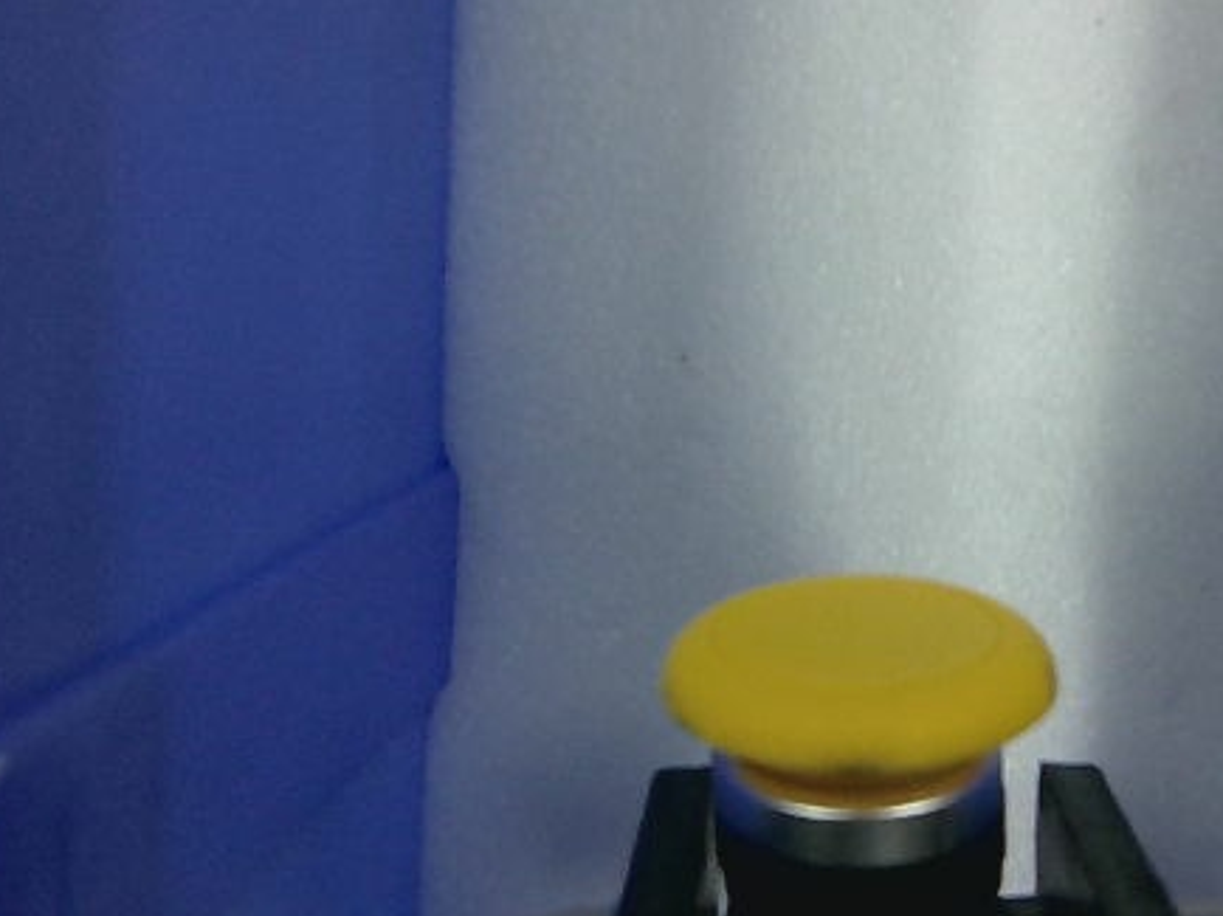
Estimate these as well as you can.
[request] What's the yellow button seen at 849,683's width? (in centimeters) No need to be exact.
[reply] 4 cm
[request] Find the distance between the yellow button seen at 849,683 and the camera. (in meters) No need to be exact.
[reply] 0.14 m
